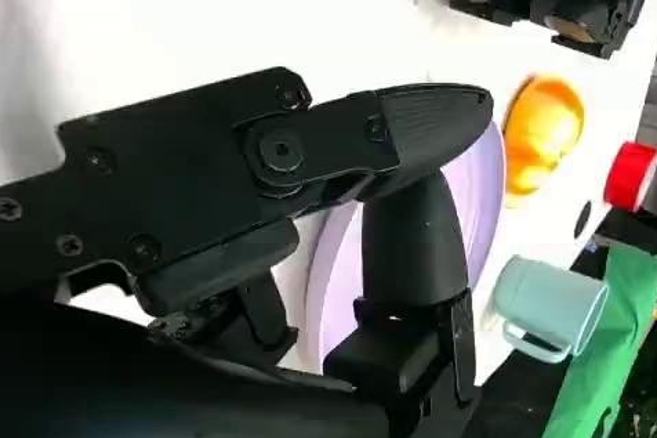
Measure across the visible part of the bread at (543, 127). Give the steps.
True size ≈ 8.1 cm
Edges: (543, 75), (543, 183)
Size in the image = 183 - 75 = 108 px
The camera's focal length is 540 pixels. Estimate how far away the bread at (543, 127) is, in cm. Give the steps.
Distance from the camera = focal length * true size / size in the image = 540 * 8.1 / 108 = 40.5 cm
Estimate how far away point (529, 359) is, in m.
1.012
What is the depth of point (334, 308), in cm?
29.7
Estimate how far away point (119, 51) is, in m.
0.162
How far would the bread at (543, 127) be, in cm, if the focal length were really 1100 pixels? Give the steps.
Distance from the camera = focal length * true size / size in the image = 1100 * 8.1 / 108 = 82.5 cm
